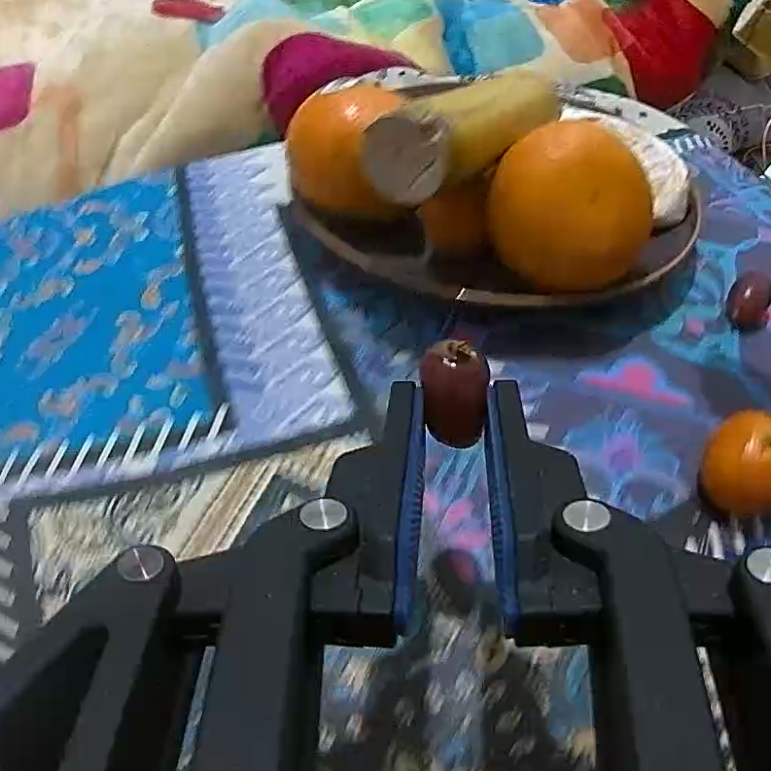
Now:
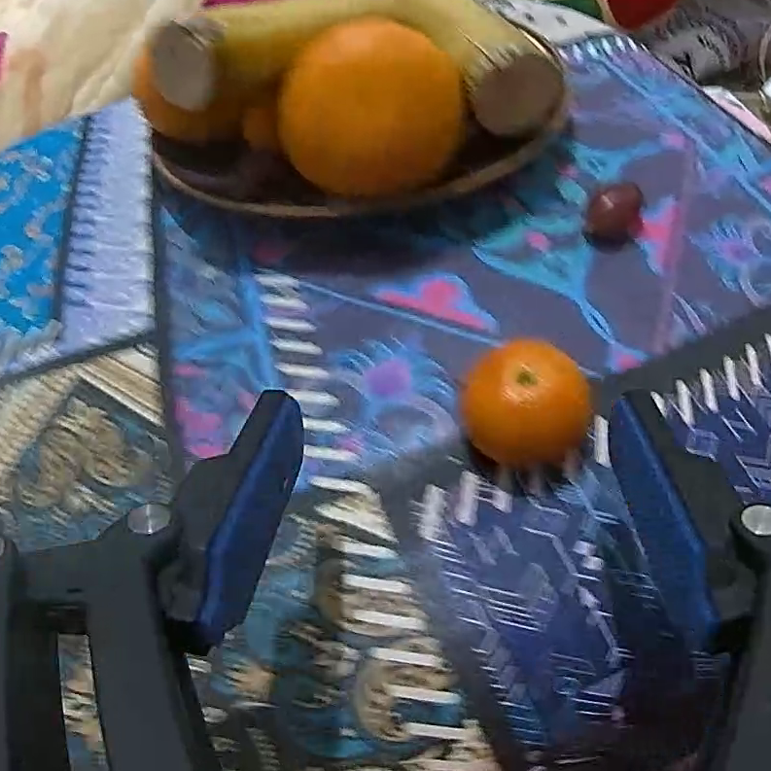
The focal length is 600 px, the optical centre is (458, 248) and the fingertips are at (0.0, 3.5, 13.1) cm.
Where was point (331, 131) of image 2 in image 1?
[558, 228]
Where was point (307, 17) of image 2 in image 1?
[508, 111]
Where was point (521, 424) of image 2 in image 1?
[761, 479]
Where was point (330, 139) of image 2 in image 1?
[556, 235]
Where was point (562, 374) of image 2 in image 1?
out of view
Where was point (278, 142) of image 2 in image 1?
[486, 233]
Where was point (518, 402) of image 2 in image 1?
[759, 461]
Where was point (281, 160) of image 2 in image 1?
[484, 250]
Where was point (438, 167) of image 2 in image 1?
[636, 262]
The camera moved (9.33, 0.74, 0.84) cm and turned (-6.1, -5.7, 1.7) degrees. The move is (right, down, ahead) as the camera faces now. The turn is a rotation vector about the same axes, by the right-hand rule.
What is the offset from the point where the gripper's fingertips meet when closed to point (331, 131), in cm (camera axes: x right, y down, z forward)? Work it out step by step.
In image 1: (558, 228)
Lens distortion: small
With the camera's turn undone = (558, 228) rotated by (6.1, 5.7, -1.7) degrees = (620, 158)
Parallax in x = 620 − 331 = 289 px
Pixels from centre = 620 − 458 = 162 px
Depth = (focal length × move right − pixels from centre × move ahead) / parallax = (600 × 9.33 − 162 × 0.84) / 289 = (5598 − 136.08) / 289 = 5461.92 / 289 = 18.9 cm
Right of the camera ≈ -4.1 cm
Down from the camera ≈ -3.8 cm
From the fingertips = (right, down, depth) − fingertips = (-4.1, -3.8, 18.9) − (0.0, 3.5, 13.1) = (-4.1, -7.3, 5.8) cm
Would closing now pinch that exact spot? no
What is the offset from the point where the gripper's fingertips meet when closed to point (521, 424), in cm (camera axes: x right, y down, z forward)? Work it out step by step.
In image 1: (761, 479)
Lens distortion: too large to triangulate
Depth by eye ≈ 14.0 cm
Right of the camera ≈ 1.5 cm
Down from the camera ≈ 4.3 cm
From the fingertips = (right, down, depth) − fingertips = (1.5, 4.3, 14.0) − (0.0, 3.5, 13.1) = (1.5, 0.8, 0.9) cm
Would closing now pinch that exact spot? maybe
